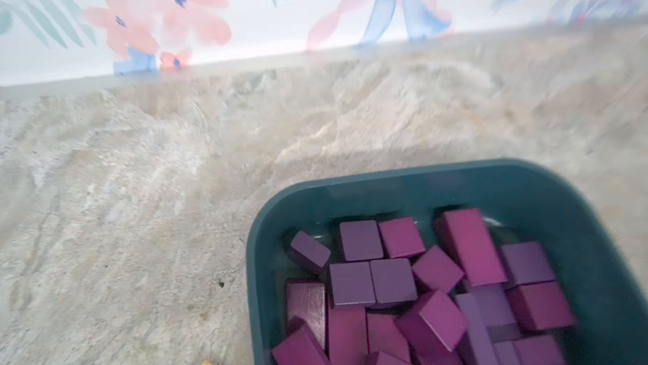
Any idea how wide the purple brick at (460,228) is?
To fit around the purple brick at (460,228), the fingers should spread 34 millimeters.
